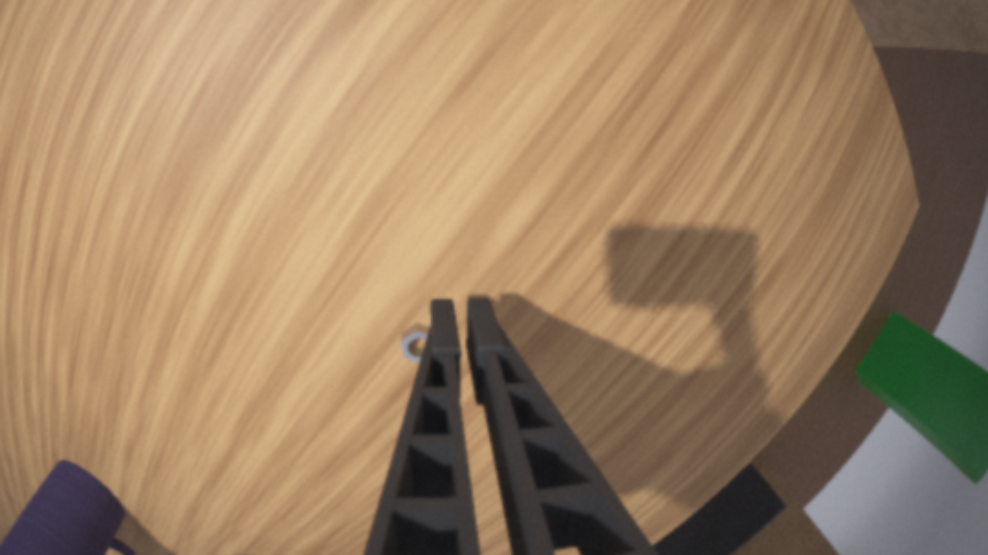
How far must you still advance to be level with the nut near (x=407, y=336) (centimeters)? approx. 2 cm
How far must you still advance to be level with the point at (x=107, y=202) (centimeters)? approx. 2 cm
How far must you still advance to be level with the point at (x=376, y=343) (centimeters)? approx. 2 cm
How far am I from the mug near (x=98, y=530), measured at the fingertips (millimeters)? approx. 285 mm
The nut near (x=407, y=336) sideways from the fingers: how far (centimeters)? left by 2 cm
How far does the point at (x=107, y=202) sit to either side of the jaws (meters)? left by 0.14 m
